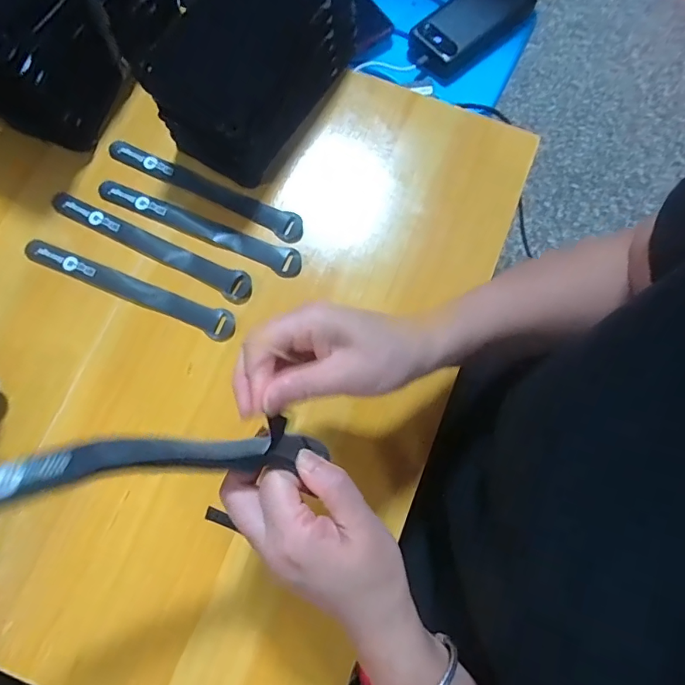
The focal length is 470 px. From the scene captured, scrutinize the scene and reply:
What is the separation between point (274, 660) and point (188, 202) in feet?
1.301

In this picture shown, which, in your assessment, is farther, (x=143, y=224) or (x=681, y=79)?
(x=681, y=79)

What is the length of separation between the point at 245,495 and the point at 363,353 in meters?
0.102

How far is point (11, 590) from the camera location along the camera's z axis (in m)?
0.358

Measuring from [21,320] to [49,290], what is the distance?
0.035 metres

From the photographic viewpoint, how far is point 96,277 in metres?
0.426

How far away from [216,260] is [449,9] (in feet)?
1.546

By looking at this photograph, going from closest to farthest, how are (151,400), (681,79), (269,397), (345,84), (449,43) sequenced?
(269,397), (151,400), (345,84), (449,43), (681,79)

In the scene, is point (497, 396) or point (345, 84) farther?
point (345, 84)

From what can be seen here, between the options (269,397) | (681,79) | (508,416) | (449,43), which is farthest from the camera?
(681,79)

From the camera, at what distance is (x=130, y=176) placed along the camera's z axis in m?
0.453

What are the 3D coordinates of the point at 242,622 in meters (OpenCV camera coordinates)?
(-0.078, 0.218, 0.367)

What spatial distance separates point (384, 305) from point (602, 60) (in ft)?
4.713

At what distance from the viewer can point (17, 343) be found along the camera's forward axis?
0.416 metres

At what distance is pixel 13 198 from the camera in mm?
456

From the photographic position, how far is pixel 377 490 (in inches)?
15.44

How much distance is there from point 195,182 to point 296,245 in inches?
4.62

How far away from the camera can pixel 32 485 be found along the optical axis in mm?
213

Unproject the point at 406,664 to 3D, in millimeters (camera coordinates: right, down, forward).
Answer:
(34, 171, 250)

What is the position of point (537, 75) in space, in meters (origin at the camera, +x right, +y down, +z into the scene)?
(0.519, -0.711, 1.253)

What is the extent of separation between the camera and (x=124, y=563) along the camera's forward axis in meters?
0.381

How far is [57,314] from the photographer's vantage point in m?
0.421

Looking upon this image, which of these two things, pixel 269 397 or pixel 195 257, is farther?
pixel 195 257
